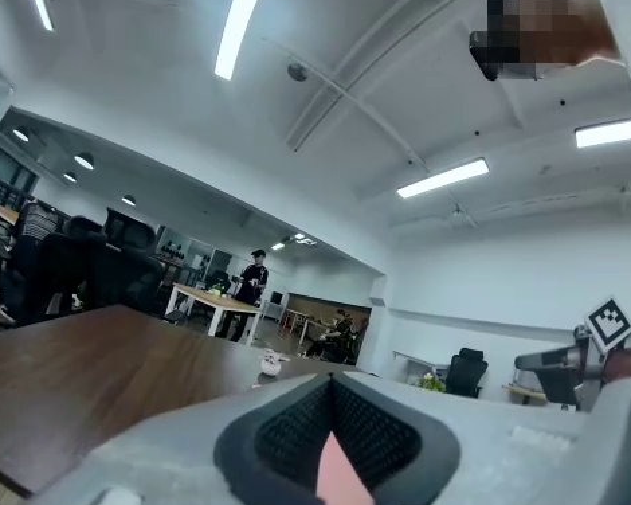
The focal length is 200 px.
Q1. Which is more close to camera, pixel column 185, row 391 or pixel column 336, row 211?
A) pixel column 185, row 391 B) pixel column 336, row 211
A1. A)

Q2. Which is more close to camera, pixel column 364, row 200 or pixel column 449, row 215?
A) pixel column 364, row 200 B) pixel column 449, row 215
A2. B)

Q3. Which is more close to camera, pixel column 283, row 266 or pixel column 496, row 208?
A) pixel column 496, row 208 B) pixel column 283, row 266
A3. A)

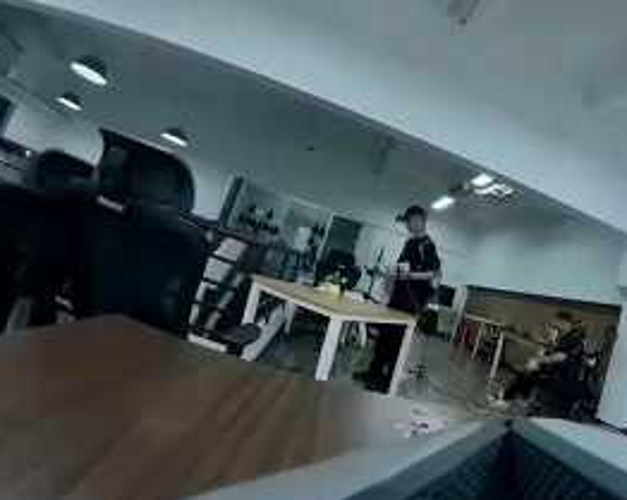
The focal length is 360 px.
Q4. Which is more close to camera, pixel column 453, row 15 or pixel column 369, row 149?
A) pixel column 369, row 149 B) pixel column 453, row 15
A4. B)

Q5. Which is more close to camera, pixel column 472, row 125 or pixel column 300, row 326?
A) pixel column 300, row 326 B) pixel column 472, row 125
A5. B)

Q6. Which is more close to camera, pixel column 554, row 204 or pixel column 216, row 125?
A) pixel column 216, row 125 B) pixel column 554, row 204
A6. B)

